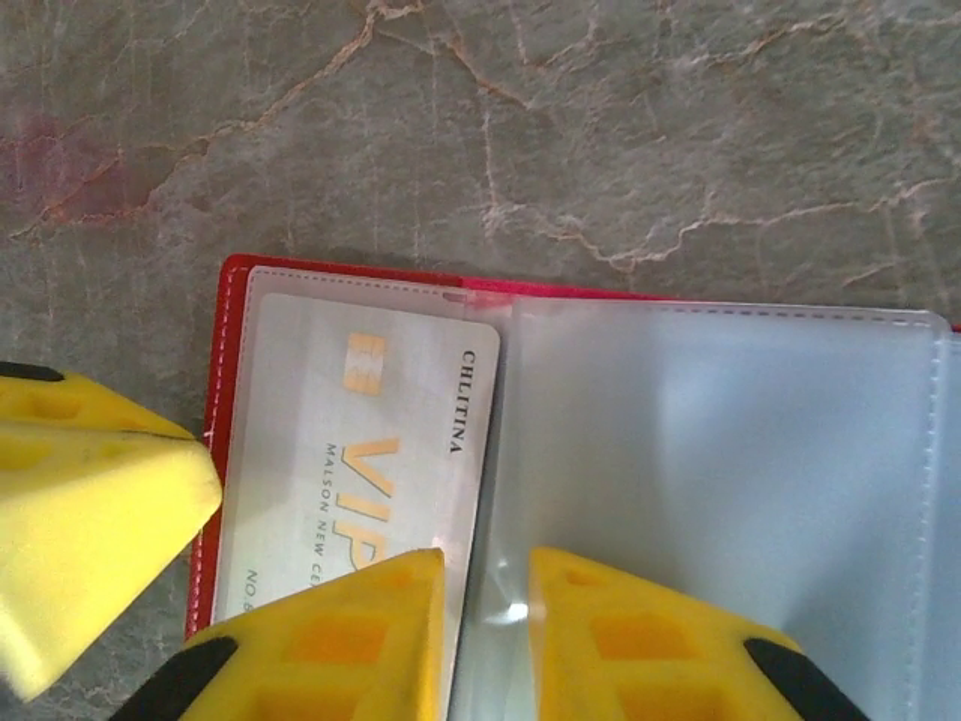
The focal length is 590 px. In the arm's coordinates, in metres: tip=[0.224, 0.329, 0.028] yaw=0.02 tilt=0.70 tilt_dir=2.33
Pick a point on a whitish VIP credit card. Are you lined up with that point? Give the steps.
Whitish VIP credit card: at (362, 412)
Going straight down, the gripper lands at: (507, 565)
Gap right in the picture ≈ -0.027 m
Gap up in the picture ≈ 0.026 m
Picture right, in the arm's axes = (cos(yaw), sin(yaw)) = (cos(0.02), sin(0.02)) = (1.000, 0.020)
Picture up, in the arm's axes = (-sin(yaw), cos(yaw)) = (-0.020, 1.000)
Move = gap right × picture right + gap up × picture up = -0.027 × (1.000, 0.020) + 0.026 × (-0.020, 1.000) = (-0.028, 0.025) m
Goal = tip + move = (0.224, 0.329) + (-0.028, 0.025) = (0.196, 0.354) m
Distance to move = √((-0.028)² + 0.025²) = 0.038 m
Lined up (within 0.02 m)? 0.038 ≥ 0.02, so no
